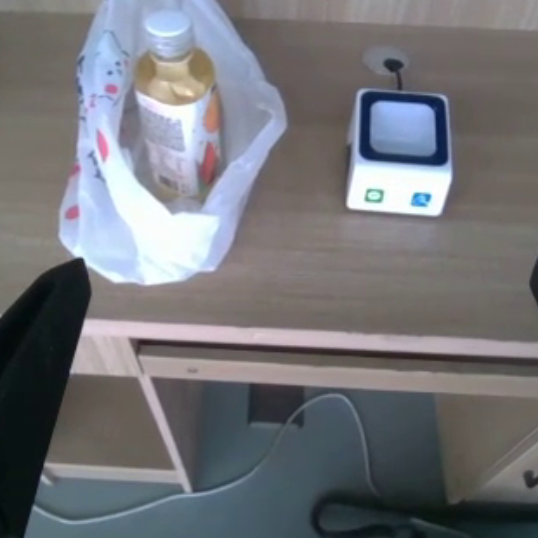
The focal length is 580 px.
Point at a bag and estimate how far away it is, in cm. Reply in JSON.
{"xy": [144, 243], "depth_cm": 47.8}
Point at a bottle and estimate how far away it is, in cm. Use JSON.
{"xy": [176, 77], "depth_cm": 47.6}
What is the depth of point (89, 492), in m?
1.131
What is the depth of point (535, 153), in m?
0.638
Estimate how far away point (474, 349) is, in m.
0.514
